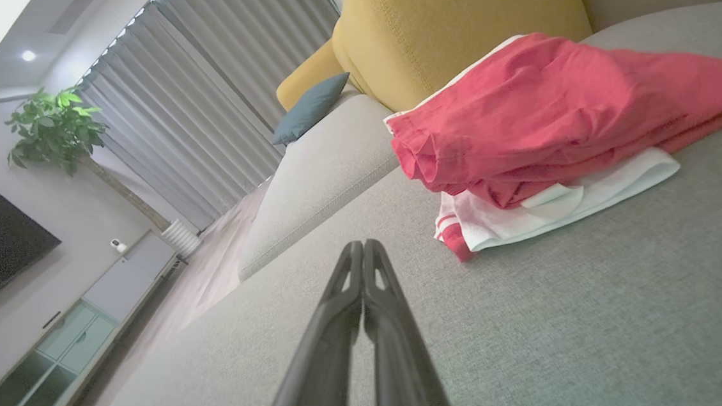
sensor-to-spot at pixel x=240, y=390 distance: 28.1 centimetres
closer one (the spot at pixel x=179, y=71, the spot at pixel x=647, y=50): The spot at pixel x=647, y=50
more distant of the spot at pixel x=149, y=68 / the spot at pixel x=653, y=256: The spot at pixel x=149, y=68
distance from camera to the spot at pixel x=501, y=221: 21.9 centimetres
